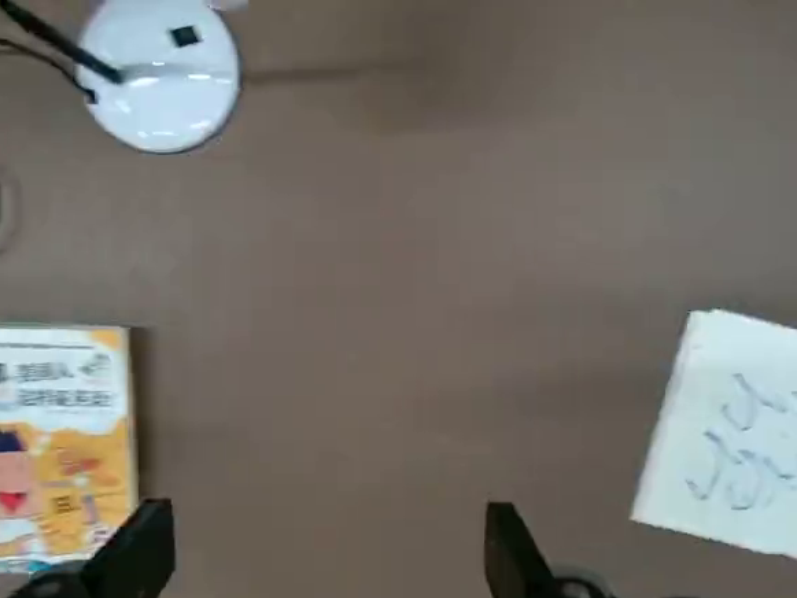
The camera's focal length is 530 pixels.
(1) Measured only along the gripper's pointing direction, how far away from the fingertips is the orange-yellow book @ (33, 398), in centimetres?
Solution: 31.8 centimetres from the fingertips.
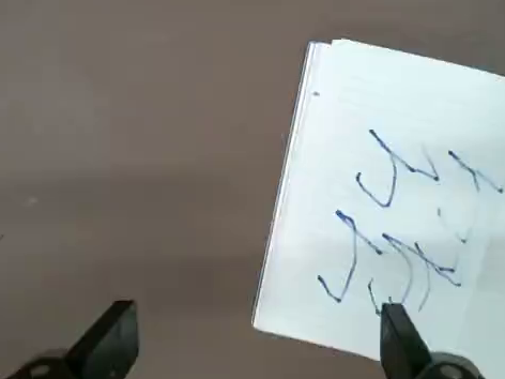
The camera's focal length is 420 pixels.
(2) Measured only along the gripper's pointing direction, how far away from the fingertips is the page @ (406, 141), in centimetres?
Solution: 13.5 centimetres from the fingertips.
